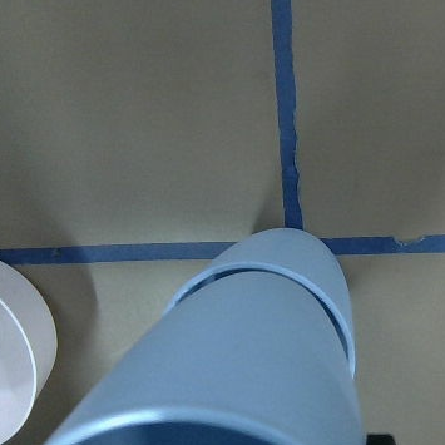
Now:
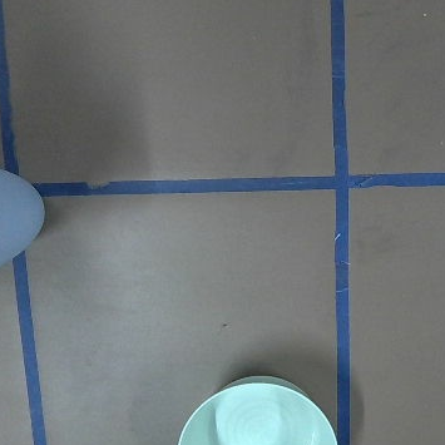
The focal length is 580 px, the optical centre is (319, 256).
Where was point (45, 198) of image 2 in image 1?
[339, 257]
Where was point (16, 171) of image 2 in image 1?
[301, 222]
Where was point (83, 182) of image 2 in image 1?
[389, 236]
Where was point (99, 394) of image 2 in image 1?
out of view
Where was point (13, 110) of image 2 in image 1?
[299, 141]
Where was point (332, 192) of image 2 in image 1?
out of view
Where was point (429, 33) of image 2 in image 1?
out of view
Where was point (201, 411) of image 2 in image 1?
out of view
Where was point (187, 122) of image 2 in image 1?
out of view
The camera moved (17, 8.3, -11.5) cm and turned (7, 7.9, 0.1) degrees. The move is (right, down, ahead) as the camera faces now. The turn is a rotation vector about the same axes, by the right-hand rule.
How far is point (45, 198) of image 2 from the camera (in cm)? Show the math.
In image 1: (339, 257)
Lens distortion: small
Corrected for the turn = (339, 257) rotated by (-7, -7.9, -0.1) degrees = (259, 329)
Disparity in x = 259 - 45 = 214 px
Pixels from centre = 259 - 319 = -60 px
Depth = (focal length × move right - pixels from centre × move ahead) / disparity = (580 × 17 - (-60) × (-11.5)) / 214 = (9860 - 690) / 214 = 9170 / 214 = 42.9 cm
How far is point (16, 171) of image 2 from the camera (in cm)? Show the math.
In image 1: (301, 222)
Lens distortion: small
Corrected for the turn = (301, 222) rotated by (-7, -7.9, -0.1) degrees = (220, 293)
Disparity in x = 220 - 16 = 204 px
Pixels from centre = 220 - 319 = -99 px
Depth = (focal length × move right - pixels from centre × move ahead) / disparity = (580 × 17 - (-99) × (-11.5)) / 204 = (9860 - 1138.5) / 204 = 8721.5 / 204 = 42.8 cm
